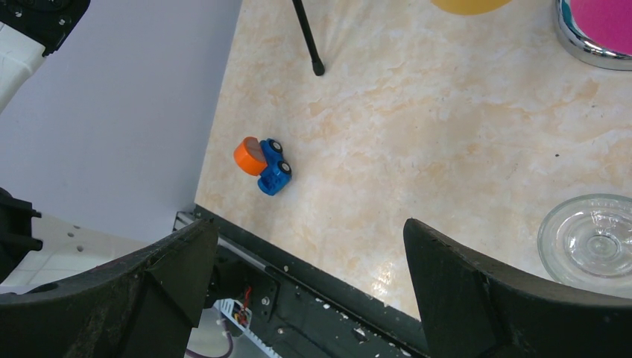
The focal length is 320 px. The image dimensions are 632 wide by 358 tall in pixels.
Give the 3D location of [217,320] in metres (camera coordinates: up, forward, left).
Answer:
(-0.271, 0.625, 0.193)

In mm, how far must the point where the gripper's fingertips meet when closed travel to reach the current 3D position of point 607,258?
277

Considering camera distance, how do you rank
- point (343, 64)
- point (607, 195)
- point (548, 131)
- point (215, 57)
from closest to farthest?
point (607, 195) → point (548, 131) → point (343, 64) → point (215, 57)

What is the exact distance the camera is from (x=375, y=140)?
0.450 metres

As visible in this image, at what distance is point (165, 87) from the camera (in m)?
0.723

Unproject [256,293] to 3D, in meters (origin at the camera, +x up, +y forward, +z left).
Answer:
(-0.192, 0.552, 0.102)

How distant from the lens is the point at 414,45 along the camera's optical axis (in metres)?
0.431

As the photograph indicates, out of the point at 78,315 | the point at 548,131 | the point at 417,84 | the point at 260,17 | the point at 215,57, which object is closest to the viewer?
the point at 78,315

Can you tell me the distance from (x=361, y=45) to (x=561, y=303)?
0.492 meters

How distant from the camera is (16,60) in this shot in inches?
8.53

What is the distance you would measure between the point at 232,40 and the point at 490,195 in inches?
25.98

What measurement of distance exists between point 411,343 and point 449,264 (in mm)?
336

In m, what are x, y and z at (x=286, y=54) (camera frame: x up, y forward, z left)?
(0.241, 0.611, 0.056)

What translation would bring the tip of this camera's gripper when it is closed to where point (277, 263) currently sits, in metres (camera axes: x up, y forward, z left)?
(-0.121, 0.404, 0.062)

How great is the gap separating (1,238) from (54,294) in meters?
0.320

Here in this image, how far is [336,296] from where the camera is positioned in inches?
18.21

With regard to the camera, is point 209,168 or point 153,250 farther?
point 209,168

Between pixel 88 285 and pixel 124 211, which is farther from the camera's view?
pixel 124 211

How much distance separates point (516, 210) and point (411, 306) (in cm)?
16.1

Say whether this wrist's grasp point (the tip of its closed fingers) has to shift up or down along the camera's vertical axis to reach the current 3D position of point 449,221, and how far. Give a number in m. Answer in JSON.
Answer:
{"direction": "down", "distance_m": 0.026}

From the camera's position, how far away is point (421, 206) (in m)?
0.393

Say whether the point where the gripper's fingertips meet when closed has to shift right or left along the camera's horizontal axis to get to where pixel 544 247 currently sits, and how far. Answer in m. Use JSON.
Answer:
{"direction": "right", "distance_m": 0.159}

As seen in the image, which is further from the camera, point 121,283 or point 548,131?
point 548,131

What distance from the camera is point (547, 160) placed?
31.4cm

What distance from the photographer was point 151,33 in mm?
680

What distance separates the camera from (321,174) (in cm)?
50.8

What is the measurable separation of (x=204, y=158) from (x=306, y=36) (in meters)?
0.399
